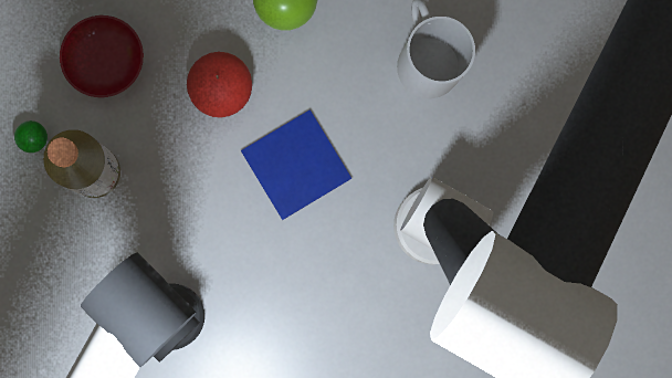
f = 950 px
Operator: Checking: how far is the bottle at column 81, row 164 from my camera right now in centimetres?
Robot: 102.0
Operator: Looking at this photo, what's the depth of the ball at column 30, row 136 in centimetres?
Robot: 113.4
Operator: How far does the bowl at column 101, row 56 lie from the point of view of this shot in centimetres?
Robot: 118.5
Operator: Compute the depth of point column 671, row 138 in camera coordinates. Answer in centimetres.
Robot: 122.5
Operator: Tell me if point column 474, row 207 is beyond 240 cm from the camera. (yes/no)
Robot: no
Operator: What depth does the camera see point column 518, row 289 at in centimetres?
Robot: 52.4
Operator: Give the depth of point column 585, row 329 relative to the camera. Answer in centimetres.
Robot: 52.3
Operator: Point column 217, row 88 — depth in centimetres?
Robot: 112.1
